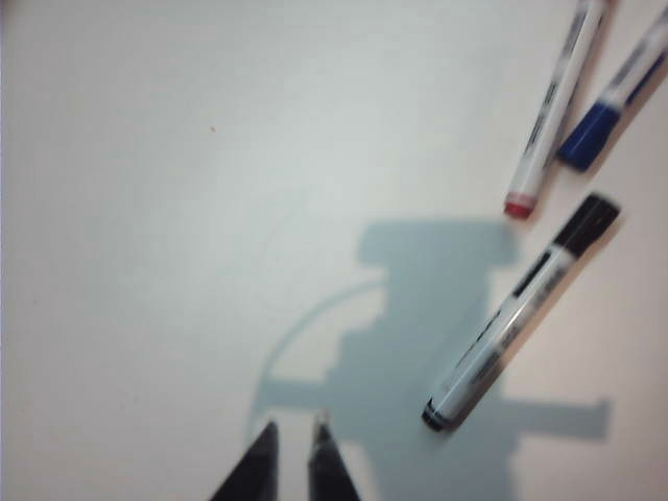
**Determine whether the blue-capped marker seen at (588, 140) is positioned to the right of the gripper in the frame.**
Yep

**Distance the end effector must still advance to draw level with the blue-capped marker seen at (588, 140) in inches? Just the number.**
6.6

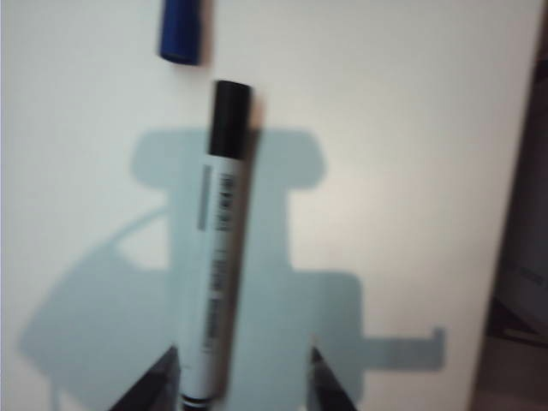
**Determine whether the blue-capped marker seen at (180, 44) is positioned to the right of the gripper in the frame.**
Nope

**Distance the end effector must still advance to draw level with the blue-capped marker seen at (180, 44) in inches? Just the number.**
4.2

